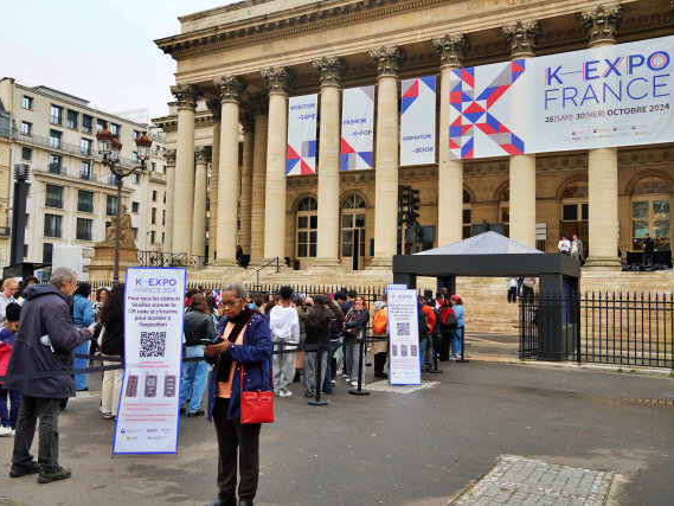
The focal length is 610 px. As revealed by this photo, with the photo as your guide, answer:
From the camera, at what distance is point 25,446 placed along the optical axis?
5885 mm

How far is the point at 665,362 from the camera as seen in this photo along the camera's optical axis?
14.7m

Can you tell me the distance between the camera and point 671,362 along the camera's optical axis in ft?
50.3

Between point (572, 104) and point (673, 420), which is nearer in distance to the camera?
point (673, 420)

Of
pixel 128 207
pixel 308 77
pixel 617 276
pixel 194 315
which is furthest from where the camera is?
pixel 128 207

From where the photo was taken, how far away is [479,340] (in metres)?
20.2

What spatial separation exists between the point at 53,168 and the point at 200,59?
3457cm

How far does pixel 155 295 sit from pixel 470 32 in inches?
965

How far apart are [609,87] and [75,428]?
22682mm

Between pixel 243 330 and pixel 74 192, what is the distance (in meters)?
64.8

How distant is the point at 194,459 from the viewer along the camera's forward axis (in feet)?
21.9

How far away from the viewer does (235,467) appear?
5077mm

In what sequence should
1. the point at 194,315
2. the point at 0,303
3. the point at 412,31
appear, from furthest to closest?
the point at 412,31 → the point at 0,303 → the point at 194,315

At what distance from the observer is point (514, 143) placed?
25593mm

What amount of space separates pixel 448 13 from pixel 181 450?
1009 inches

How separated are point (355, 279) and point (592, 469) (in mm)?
21345

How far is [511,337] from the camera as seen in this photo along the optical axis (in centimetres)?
2090

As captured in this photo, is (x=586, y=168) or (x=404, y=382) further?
(x=586, y=168)

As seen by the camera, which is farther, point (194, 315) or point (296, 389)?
point (296, 389)

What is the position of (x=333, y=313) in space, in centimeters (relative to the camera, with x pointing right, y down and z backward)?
(-7, 119, -1209)

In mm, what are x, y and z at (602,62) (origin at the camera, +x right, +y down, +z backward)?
(10216, -7346, -23828)

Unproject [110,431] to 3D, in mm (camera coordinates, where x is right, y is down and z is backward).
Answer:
(-2910, 2300, -7852)

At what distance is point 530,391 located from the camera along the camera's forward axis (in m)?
11.6
